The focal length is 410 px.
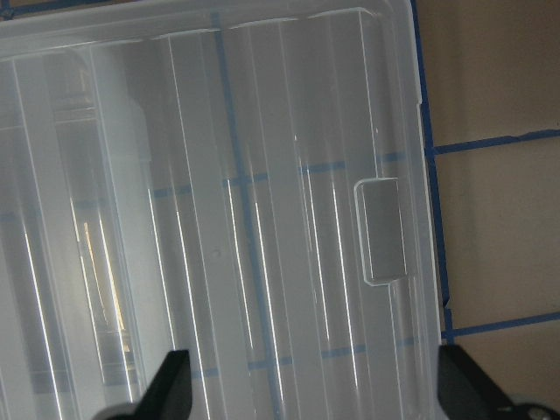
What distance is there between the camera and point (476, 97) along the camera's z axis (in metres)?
0.505

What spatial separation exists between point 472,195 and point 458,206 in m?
0.022

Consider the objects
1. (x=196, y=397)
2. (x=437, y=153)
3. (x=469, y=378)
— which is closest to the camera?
(x=469, y=378)

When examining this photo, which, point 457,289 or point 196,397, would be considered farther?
point 457,289

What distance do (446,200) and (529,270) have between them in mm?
147

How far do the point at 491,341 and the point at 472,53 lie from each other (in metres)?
0.373

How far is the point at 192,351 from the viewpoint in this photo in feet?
1.517

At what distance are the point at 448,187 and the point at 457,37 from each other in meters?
0.184

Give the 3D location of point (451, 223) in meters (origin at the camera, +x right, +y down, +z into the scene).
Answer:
(0.218, 0.017, 0.522)

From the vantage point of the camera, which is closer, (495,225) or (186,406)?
(186,406)

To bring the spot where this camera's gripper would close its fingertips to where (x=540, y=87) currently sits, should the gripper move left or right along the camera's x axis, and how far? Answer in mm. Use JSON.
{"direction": "right", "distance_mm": 311}

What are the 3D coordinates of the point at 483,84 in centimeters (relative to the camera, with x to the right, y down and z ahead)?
(25.0, -15.6, 50.3)

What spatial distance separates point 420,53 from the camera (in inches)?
19.61

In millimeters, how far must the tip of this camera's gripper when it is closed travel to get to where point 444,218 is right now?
414

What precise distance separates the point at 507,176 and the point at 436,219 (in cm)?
10.4

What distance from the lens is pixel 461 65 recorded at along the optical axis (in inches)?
19.69

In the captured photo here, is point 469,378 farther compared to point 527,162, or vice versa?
point 527,162

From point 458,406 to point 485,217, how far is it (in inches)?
17.54

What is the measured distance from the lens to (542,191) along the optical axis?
0.520 metres

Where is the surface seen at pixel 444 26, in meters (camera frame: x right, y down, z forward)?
(0.198, -0.223, 0.494)

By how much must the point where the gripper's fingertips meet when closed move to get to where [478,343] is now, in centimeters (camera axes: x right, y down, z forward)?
(25.0, 12.0, 38.1)

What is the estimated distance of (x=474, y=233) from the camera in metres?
0.524

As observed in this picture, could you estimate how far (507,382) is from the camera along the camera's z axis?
548 mm

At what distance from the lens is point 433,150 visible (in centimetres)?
51.0

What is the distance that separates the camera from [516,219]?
20.61 inches

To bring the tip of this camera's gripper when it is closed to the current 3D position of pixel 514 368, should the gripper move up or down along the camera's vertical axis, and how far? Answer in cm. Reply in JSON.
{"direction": "down", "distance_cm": 15.7}

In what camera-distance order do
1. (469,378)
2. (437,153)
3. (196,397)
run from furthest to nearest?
(437,153), (196,397), (469,378)
